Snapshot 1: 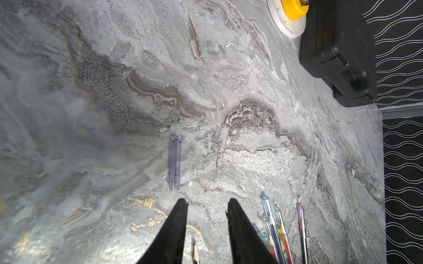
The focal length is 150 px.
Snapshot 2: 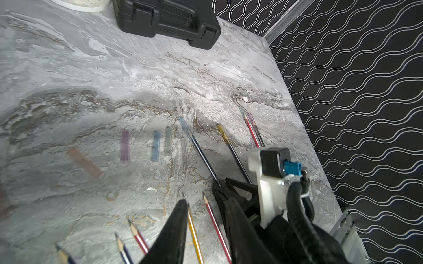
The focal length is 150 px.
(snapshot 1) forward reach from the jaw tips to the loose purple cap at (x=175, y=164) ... 0.059 metres
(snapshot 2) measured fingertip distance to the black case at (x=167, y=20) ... 0.342 metres
